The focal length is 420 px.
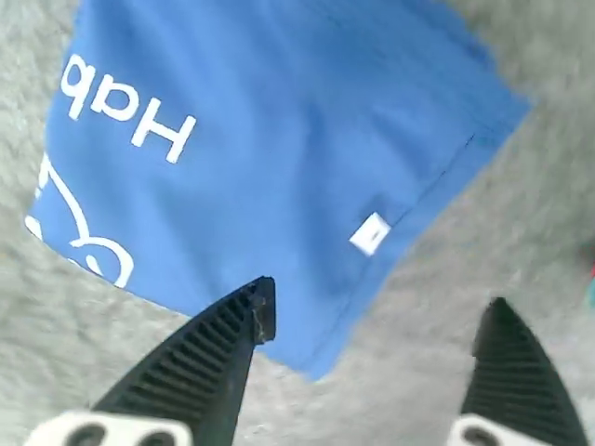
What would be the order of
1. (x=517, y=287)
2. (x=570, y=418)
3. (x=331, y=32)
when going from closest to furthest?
(x=570, y=418)
(x=331, y=32)
(x=517, y=287)

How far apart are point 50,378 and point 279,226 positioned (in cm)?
19.0

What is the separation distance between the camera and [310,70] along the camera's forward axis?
0.564ft

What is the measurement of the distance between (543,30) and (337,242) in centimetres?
12.0

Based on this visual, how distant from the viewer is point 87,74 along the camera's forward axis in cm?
17.8

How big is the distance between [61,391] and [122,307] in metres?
0.092

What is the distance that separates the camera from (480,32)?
16.4 centimetres

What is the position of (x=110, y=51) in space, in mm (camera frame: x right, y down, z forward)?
(-76, -69, 173)

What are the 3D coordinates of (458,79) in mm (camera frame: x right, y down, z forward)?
(67, -57, 172)

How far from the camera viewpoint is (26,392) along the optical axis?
27.7cm

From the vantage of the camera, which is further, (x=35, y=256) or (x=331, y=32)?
(x=35, y=256)

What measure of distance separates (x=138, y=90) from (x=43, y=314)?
151mm

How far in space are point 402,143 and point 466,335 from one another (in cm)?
11.6

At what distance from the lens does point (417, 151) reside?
18.7cm

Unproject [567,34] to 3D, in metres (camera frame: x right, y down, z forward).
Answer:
(0.105, -0.072, 0.162)

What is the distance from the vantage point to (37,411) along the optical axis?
27.8cm

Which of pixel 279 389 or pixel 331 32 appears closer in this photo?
pixel 331 32

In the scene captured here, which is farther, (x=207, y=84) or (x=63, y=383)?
(x=63, y=383)

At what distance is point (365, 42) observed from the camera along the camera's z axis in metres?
0.167

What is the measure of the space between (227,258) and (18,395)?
19.1 centimetres

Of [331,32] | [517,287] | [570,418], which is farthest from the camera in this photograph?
[517,287]

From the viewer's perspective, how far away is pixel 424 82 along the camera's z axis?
0.173 meters

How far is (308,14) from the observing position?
165 mm
